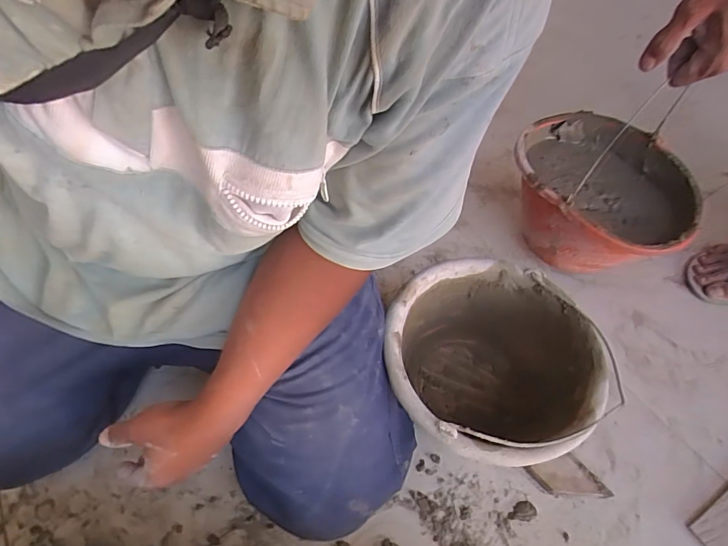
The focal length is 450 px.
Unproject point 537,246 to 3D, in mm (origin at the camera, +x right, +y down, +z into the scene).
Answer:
(281, -44, 725)

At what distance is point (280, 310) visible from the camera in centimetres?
40.0

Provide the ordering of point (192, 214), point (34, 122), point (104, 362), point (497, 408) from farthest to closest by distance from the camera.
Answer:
point (497, 408)
point (104, 362)
point (192, 214)
point (34, 122)

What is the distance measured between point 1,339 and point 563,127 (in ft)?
2.58

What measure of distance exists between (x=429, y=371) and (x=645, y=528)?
0.32 meters

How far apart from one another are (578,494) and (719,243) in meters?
0.52

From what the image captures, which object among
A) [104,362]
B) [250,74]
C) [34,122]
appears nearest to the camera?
[250,74]

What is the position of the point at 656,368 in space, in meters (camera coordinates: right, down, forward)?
(0.418, 0.136, 0.638)

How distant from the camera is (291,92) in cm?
22.8

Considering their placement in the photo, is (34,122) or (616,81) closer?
(34,122)

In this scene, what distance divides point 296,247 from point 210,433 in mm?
190

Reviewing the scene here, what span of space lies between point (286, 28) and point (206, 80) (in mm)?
51

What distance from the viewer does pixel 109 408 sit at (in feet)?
1.95

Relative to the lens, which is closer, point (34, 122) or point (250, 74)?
point (250, 74)

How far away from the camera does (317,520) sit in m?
0.47

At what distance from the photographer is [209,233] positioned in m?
0.35

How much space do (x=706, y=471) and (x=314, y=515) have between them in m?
0.50

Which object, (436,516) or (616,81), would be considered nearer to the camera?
(436,516)

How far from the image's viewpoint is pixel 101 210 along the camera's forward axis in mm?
357

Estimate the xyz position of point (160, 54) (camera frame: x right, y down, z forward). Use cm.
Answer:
(-9.8, -10.5, 21.6)

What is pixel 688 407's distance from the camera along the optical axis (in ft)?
2.02

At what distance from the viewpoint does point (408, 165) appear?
0.31 m

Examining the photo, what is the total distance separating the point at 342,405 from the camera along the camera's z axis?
452 mm
